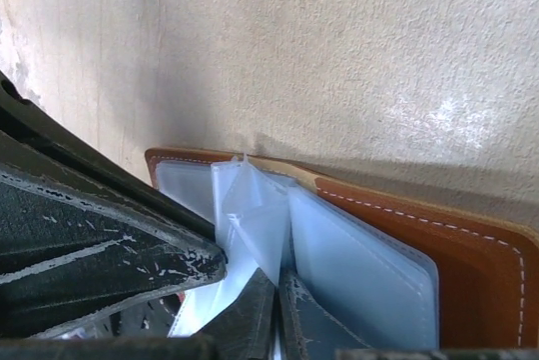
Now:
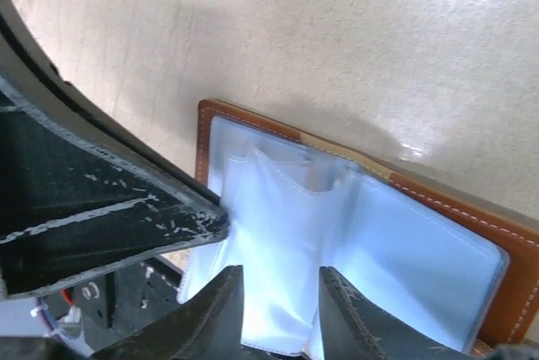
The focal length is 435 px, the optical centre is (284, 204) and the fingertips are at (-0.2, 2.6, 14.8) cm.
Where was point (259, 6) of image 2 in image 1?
out of view
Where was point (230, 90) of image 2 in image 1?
[208, 96]
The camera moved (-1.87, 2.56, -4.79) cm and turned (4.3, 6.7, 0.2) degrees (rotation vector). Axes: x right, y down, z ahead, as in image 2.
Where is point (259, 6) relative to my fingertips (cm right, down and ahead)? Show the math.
In image 1: out of view, so can't triangulate
Depth by eye ≈ 17.3 cm
Right of the camera = (x - centre x) * depth / focal length = (259 - 284) * 17.3 / 435 = -1.0 cm
Down from the camera = (y - centre y) * depth / focal length = (6 - 204) * 17.3 / 435 = -7.9 cm
From the fingertips = (right, down, depth) - fingertips = (-1.0, -7.9, 17.3) - (-0.2, 2.6, 14.8) = (-0.8, -10.5, 2.5) cm
Between the fingers? no
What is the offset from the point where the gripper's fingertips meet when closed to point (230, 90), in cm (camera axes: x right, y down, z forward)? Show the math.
In image 1: (208, 96)
Lens distortion: small
Corrected for the turn = (208, 96) rotated by (-4.3, -6.7, -0.2) degrees = (156, 128)
Disparity in x = 156 - 230 = -74 px
Pixels from centre = 156 - 284 = -128 px
Depth = (focal length * move right - pixels from centre * move ahead) / disparity = (435 * (-1.87) - (-128) * (-4.79)) / (-74) = (-813.45 - 613.12) / (-74) = -1426.57 / (-74) = 19.3 cm
Right of the camera = (x - centre x) * depth / focal length = (230 - 284) * 19.3 / 435 = -2.4 cm
Down from the camera = (y - centre y) * depth / focal length = (90 - 204) * 19.3 / 435 = -5.1 cm
From the fingertips = (right, down, depth) - fingertips = (-2.4, -5.1, 19.3) - (-0.2, 2.6, 14.8) = (-2.2, -7.7, 4.5) cm
Between the fingers? no
